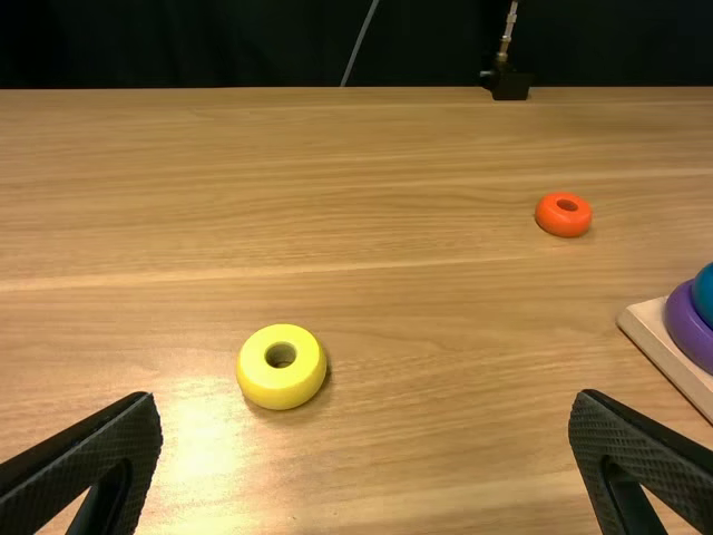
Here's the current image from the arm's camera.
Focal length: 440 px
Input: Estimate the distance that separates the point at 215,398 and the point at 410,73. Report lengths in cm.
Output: 50.2 cm.
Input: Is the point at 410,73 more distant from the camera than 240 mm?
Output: Yes.
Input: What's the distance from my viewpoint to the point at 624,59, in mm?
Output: 616 mm.
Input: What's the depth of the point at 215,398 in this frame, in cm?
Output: 23.3 cm.
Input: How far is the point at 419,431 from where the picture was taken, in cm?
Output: 22.3 cm.
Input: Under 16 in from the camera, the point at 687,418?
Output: Yes.
